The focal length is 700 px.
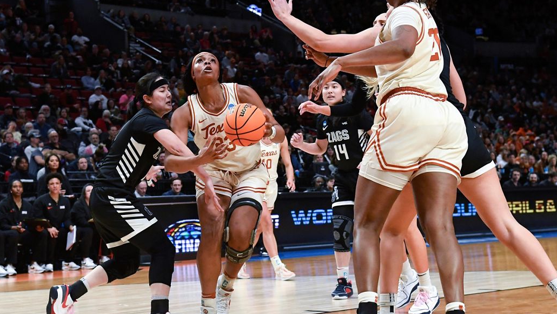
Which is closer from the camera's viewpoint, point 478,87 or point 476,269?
point 476,269

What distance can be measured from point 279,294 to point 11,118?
10244 mm

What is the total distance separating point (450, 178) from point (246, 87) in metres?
2.15

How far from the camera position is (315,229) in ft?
45.8

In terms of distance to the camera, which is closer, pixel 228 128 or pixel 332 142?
pixel 228 128

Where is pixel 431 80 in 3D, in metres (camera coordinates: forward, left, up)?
(3.80, -0.83, 0.42)

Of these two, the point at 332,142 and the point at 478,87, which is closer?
the point at 332,142

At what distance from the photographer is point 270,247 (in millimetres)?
9136

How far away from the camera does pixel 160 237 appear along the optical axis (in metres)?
5.19

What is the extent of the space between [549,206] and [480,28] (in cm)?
1588

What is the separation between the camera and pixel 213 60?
5288mm

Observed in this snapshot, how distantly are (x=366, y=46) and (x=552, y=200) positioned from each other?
14.2 meters

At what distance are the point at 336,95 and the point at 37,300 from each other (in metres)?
3.84

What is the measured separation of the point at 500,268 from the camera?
28.6 feet

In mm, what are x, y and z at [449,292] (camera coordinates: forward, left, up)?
(3567, -877, -694)

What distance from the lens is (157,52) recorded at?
21489 millimetres

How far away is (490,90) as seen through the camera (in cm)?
2664

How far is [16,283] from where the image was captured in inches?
383

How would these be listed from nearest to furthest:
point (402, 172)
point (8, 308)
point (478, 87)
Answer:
point (402, 172) → point (8, 308) → point (478, 87)

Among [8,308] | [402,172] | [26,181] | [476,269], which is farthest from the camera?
[26,181]

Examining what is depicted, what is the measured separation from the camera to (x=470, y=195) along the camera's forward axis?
4.23 m

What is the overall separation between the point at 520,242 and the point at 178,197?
8.74 metres

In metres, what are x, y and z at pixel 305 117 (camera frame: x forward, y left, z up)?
(20.31, -0.79, 1.15)
